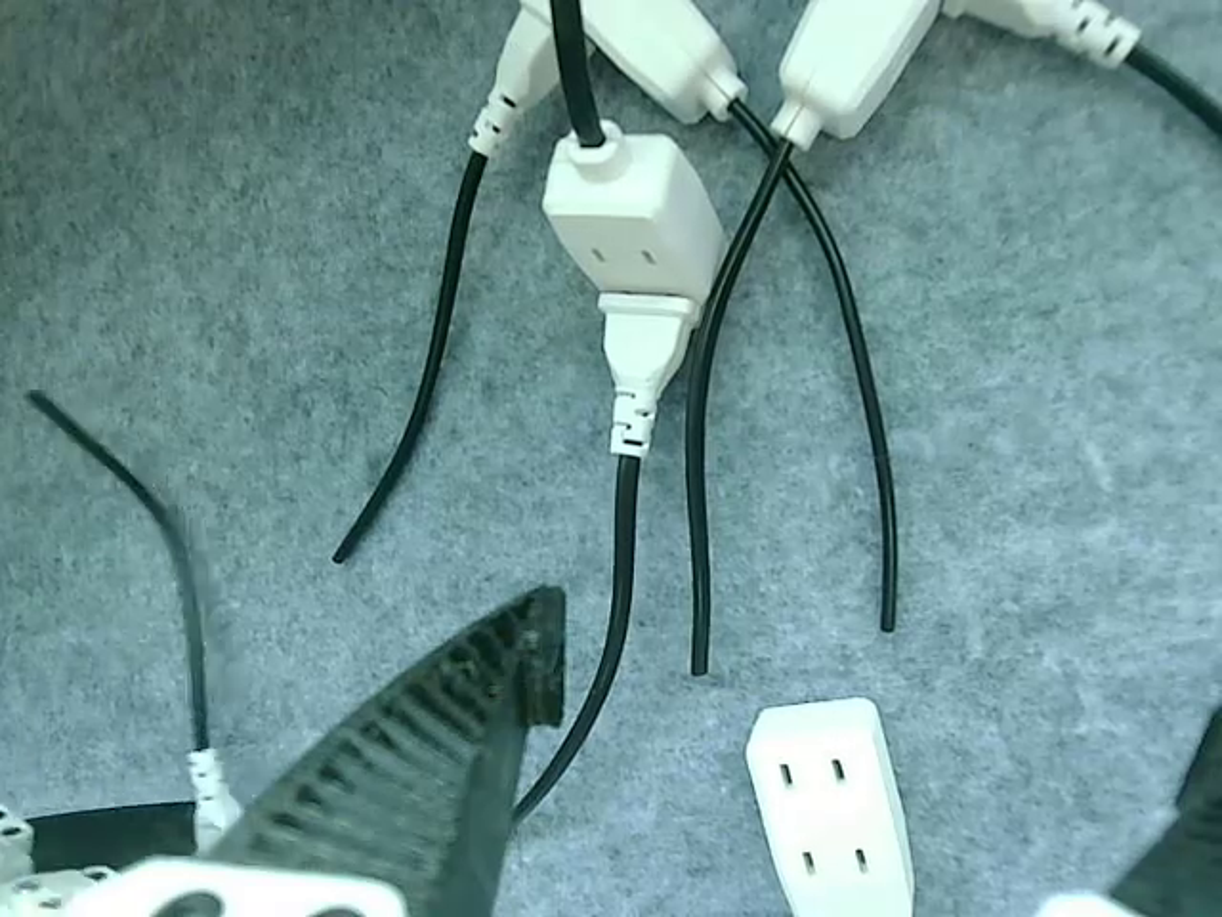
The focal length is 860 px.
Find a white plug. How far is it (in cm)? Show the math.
Location: (816, 755)
Endpoints: (766, 830), (898, 797)
Size in pixels = sqrt((898 - 766)^2 + (830 - 797)^2) = 136 px
Actual size: about 3.1 cm
Depth = focal length * actual size / size in pixels = 860 * 3.1 / 136 = 19.6 cm
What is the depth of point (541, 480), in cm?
23.8
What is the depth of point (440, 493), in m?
0.250
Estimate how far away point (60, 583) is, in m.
0.313
